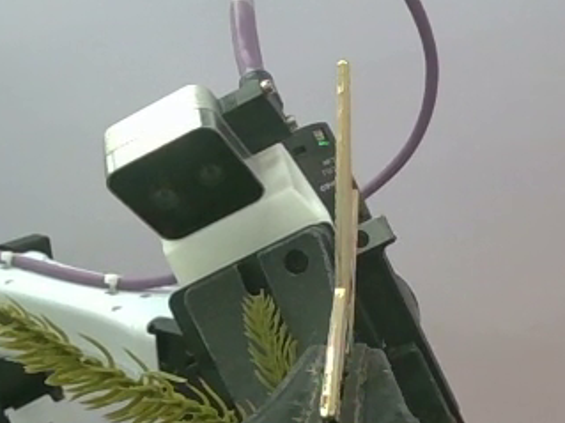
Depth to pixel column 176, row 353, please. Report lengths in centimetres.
38.1 cm

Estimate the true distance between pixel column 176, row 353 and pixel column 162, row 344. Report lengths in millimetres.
11 mm

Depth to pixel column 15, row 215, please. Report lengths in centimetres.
80.6 cm

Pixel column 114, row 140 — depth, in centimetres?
25.9 cm

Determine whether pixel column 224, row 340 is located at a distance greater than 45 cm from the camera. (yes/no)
no

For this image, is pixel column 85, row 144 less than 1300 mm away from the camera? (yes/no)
yes

